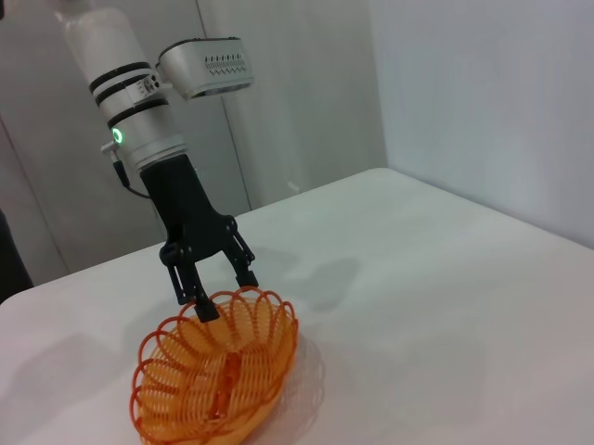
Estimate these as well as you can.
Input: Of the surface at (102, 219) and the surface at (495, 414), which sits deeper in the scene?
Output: surface at (102, 219)
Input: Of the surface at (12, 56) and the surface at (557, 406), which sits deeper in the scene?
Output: surface at (12, 56)
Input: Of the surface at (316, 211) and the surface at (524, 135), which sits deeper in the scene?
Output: surface at (316, 211)
